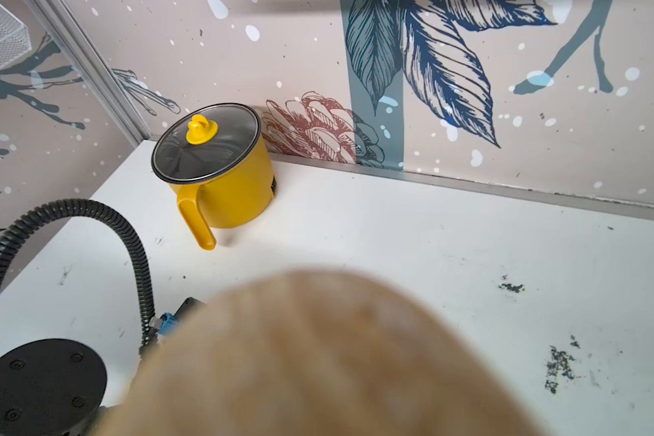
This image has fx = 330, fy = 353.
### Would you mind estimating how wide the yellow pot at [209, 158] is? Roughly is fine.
6 inches.

